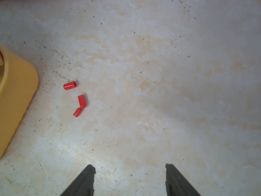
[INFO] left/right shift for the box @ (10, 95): 196 millimetres left
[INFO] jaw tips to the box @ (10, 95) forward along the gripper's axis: 99 millimetres
